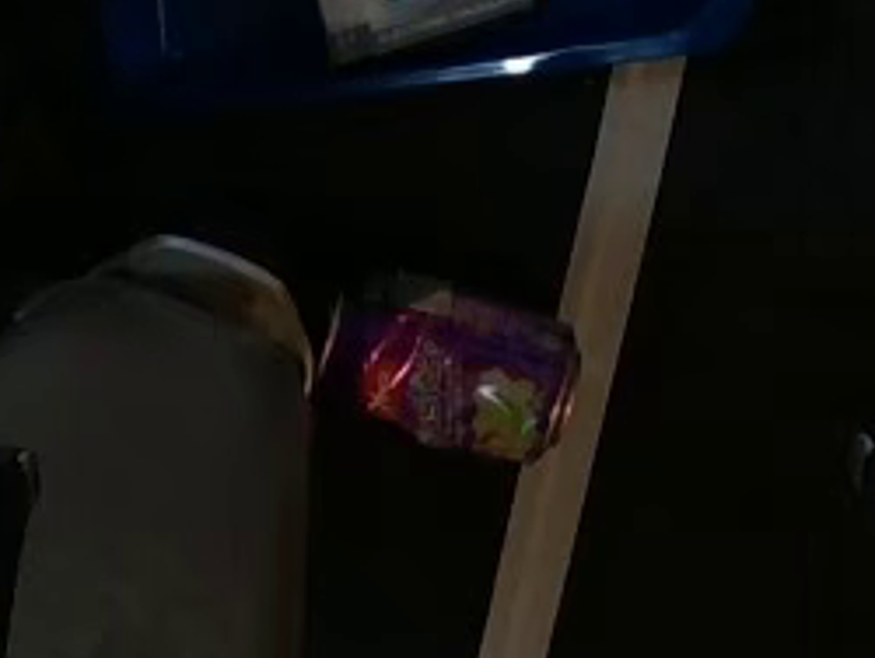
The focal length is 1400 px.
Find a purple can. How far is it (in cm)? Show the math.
Pixel: (449, 376)
Edges: (331, 335), (569, 406)
Apparent size = √((569 - 331)² + (406 - 335)²) = 248 px
Actual size ≈ 10.4 cm
Distance = focal length × actual size / apparent size = 1400 × 10.4 / 248 = 58.7 cm
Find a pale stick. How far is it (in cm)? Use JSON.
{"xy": [554, 502], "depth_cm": 63.5}
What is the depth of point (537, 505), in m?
0.636
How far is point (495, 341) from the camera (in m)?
0.584
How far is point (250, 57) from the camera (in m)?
0.624
